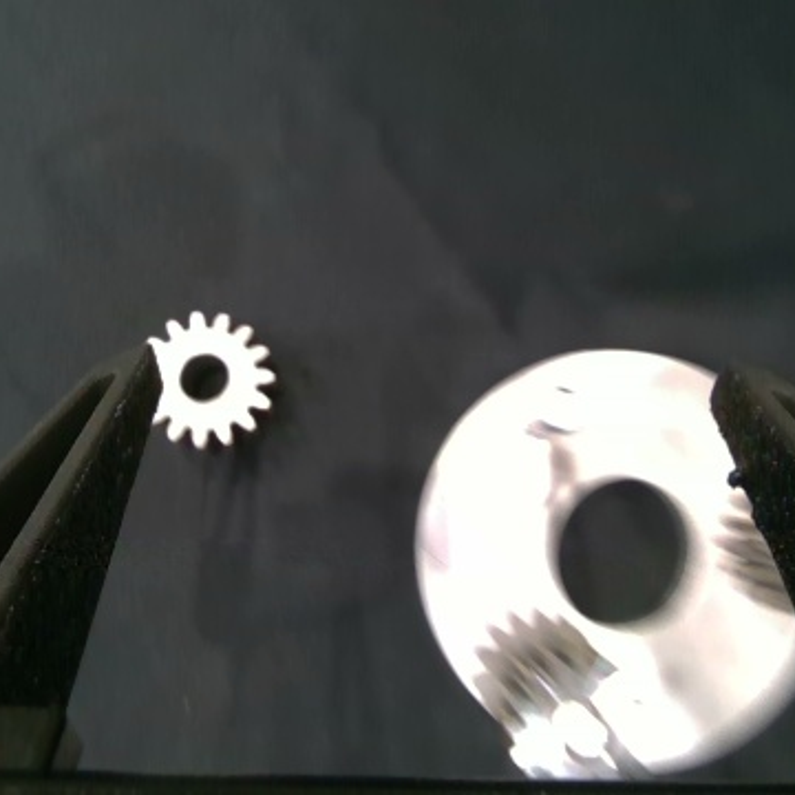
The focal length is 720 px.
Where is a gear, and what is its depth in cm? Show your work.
Position in the image: (217, 378)
Edges: (209, 326), (218, 443)
Apparent size = √((218 − 209)² + (443 − 326)²) = 117 px
Actual size ≈ 3.7 cm
Distance = focal length × actual size ÷ apparent size = 720 × 3.7 ÷ 117 = 22.8 cm
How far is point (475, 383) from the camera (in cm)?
25.3
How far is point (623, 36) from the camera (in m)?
0.276
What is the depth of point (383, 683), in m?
0.239
